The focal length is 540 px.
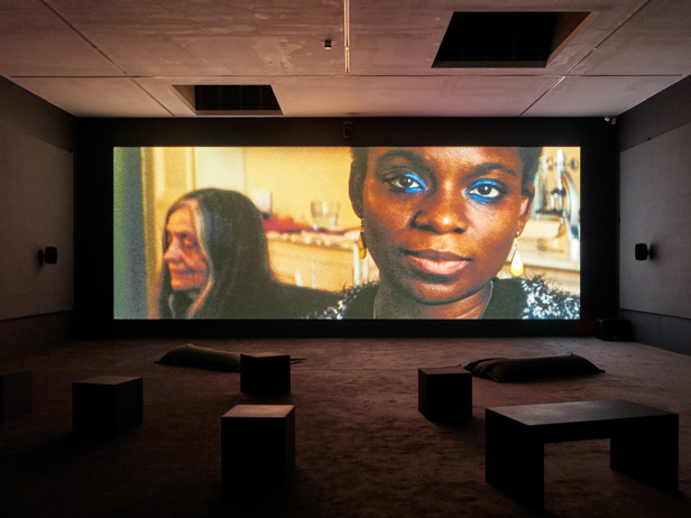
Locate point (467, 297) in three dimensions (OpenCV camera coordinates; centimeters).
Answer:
(167, 53, 741)

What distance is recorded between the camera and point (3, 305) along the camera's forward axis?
5747 mm

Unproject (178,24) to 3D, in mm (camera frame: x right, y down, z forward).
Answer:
(-1388, -1958, 4484)

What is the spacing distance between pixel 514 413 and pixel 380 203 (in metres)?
5.25

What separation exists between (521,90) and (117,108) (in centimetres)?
502

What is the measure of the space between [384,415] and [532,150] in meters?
5.23

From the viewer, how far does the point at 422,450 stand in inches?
112

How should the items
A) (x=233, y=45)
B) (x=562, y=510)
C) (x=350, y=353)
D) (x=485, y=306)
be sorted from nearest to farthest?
(x=562, y=510) → (x=233, y=45) → (x=350, y=353) → (x=485, y=306)

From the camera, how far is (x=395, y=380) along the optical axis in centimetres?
457

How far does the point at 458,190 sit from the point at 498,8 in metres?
3.24

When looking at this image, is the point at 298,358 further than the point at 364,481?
Yes

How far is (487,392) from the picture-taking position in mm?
4120

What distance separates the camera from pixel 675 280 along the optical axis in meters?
6.06

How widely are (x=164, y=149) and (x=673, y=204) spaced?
6427mm

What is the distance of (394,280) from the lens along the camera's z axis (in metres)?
7.39

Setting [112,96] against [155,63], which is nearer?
[155,63]

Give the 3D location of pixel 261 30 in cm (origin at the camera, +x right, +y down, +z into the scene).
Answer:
(-72, -197, 465)

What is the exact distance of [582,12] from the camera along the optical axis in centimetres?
461

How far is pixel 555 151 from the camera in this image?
7475mm

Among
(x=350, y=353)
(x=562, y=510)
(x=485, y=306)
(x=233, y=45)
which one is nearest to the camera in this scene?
(x=562, y=510)

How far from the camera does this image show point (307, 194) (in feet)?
24.3

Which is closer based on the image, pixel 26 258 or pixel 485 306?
pixel 26 258

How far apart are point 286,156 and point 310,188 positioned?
0.56 m
